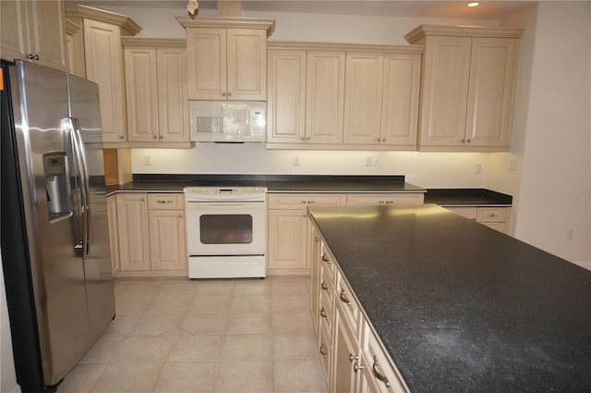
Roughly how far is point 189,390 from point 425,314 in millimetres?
1582

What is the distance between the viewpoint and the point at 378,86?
141 inches

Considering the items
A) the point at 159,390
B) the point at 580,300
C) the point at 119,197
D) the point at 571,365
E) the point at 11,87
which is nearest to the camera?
the point at 571,365

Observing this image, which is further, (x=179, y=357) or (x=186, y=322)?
(x=186, y=322)

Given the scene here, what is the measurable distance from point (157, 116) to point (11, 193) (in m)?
1.98

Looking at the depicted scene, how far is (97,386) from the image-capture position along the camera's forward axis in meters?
2.02

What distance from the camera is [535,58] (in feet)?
11.0

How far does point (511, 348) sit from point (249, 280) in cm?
287

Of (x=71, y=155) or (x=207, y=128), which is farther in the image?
(x=207, y=128)

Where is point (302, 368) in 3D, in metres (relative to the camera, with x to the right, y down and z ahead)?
(0.04, 1.08, 2.19)

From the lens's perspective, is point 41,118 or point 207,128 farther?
point 207,128

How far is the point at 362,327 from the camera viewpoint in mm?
1195

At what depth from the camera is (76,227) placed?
2059 mm

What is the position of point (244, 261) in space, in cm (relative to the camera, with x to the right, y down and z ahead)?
(-51, 64, 348)

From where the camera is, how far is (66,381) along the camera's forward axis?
206 cm

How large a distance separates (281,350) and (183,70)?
8.99ft

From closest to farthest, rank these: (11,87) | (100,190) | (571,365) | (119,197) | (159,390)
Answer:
(571,365)
(11,87)
(159,390)
(100,190)
(119,197)

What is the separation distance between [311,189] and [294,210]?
0.28m

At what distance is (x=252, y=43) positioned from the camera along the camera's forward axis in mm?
3373

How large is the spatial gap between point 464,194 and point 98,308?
150 inches

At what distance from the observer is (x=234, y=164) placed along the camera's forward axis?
12.9 feet

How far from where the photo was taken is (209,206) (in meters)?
3.37

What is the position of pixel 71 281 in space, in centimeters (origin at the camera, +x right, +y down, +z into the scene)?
(-130, 49, 203)
